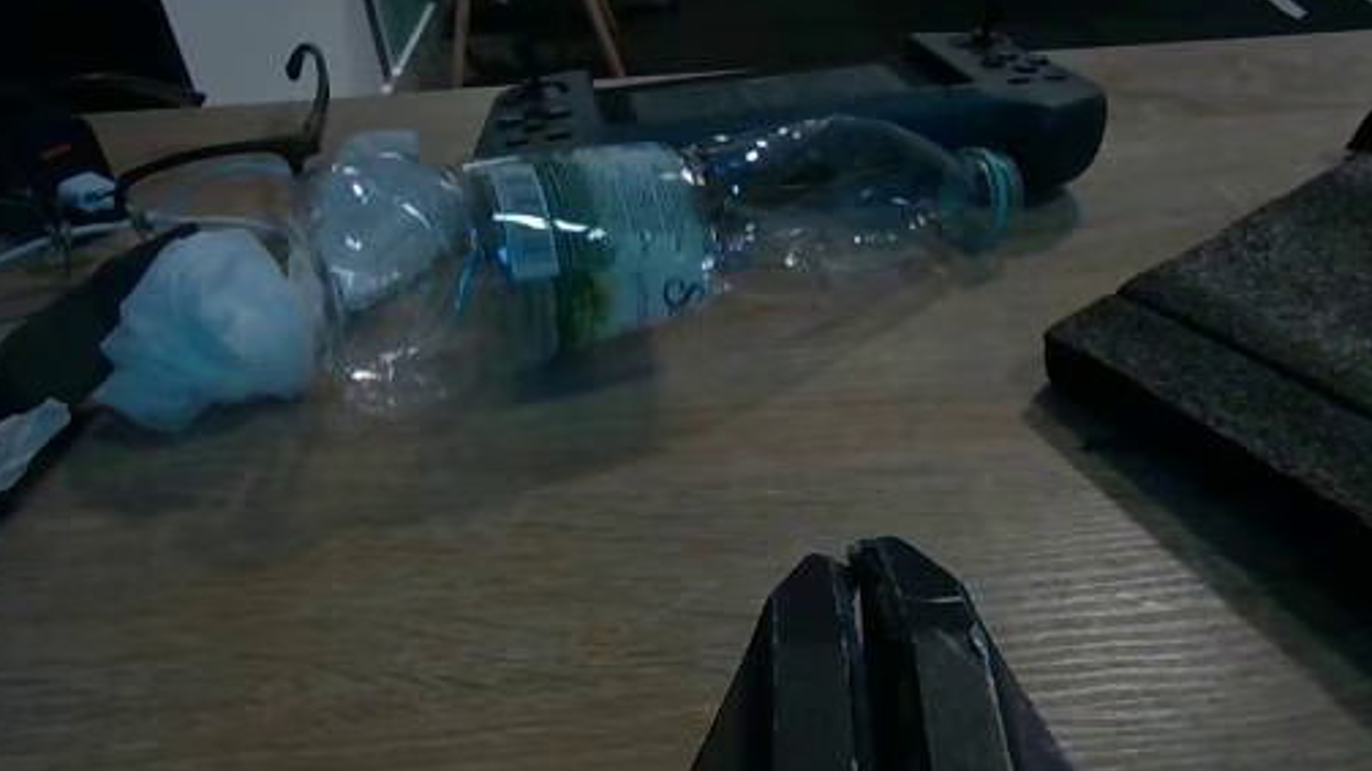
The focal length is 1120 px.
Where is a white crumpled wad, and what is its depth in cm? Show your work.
Pixel: (197, 328)
Edges: (101, 352), (319, 294)
Span in pixels = sqrt((319 - 101)^2 + (352 - 294)^2) = 226 px
Actual span ≈ 5.6 cm
Depth = focal length * actual span / span in pixels = 1120 * 5.6 / 226 = 27.8 cm
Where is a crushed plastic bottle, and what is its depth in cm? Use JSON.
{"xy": [635, 243], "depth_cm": 28.0}
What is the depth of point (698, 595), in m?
0.24
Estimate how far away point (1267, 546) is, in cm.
24.6
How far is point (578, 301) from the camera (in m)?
0.28
